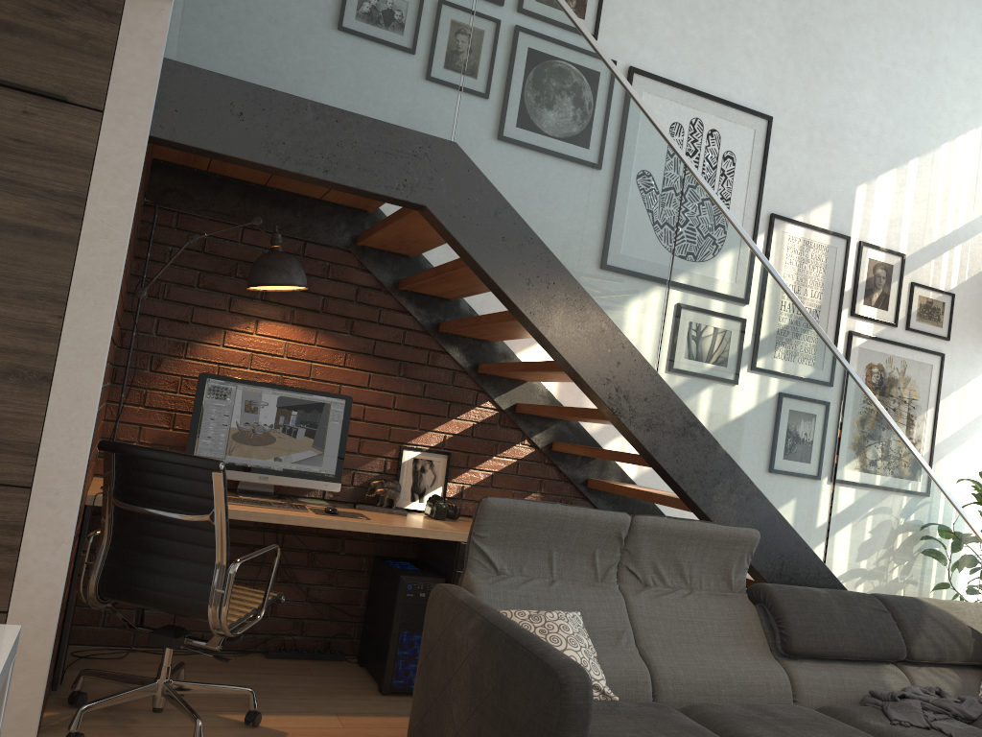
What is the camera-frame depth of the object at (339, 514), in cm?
382.4
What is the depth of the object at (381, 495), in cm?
418.4
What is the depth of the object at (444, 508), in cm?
426.8
